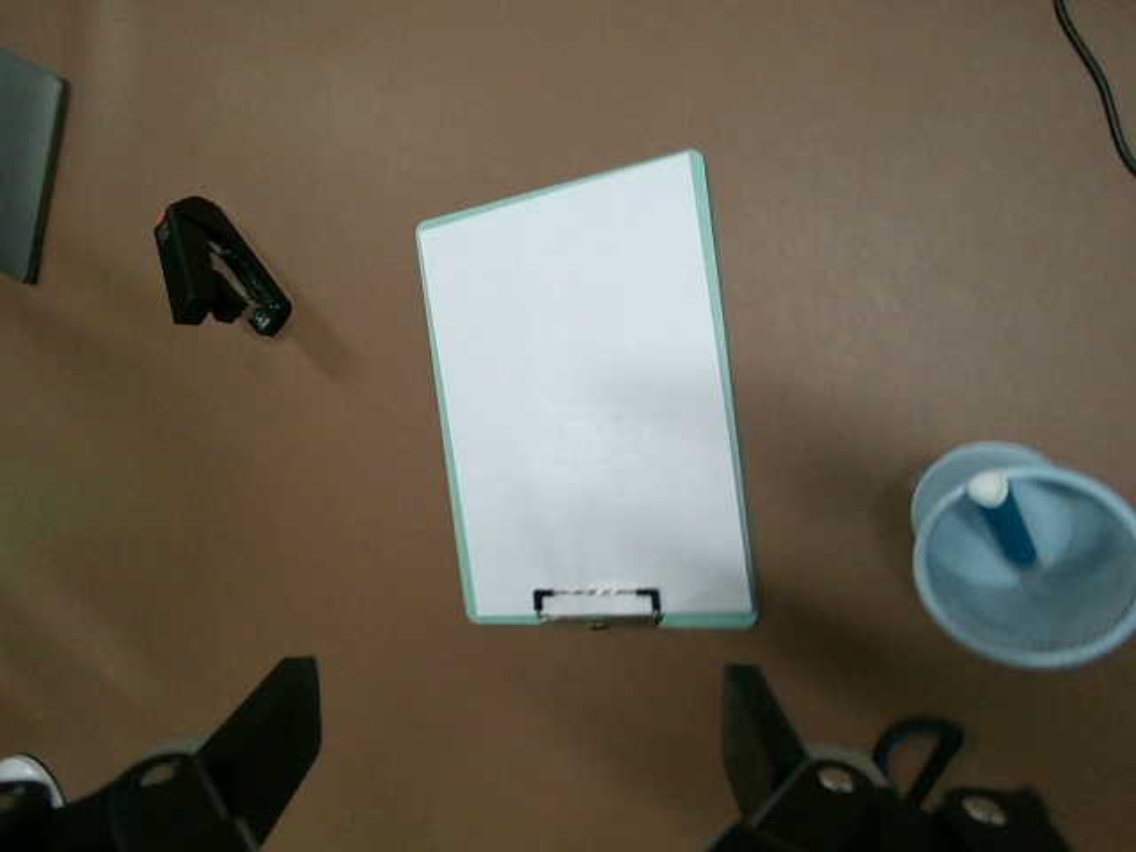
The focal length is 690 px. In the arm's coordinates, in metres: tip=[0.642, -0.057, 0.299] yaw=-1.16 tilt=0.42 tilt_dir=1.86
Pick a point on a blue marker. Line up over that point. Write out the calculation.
Blue marker: pixel (998, 519)
Where the gripper would land: (743, 491)
Gap right in the image: about 0.129 m
Gap up in the image: about 0.008 m, ignoring height (the point only appears below the landing spot because of the viewpoint)
Image right, in the arm's axes = (cos(yaw), sin(yaw)) = (cos(-1.16), sin(-1.16)) = (0.399, -0.917)
Image up, in the arm's axes = (-sin(yaw), cos(yaw)) = (0.917, 0.399)
Move = gap right * image right + gap up * image up = 0.129 * (0.399, -0.917) + 0.008 * (0.917, 0.399) = (0.059, -0.115) m
Target = tip + move = (0.642, -0.057) + (0.059, -0.115) = (0.701, -0.172) m
Distance to move = sqrt(0.059^2 + (-0.115)^2) = 0.129 m
Lined up before moving (within 0.02 m)? 0.129 >= 0.02, so no
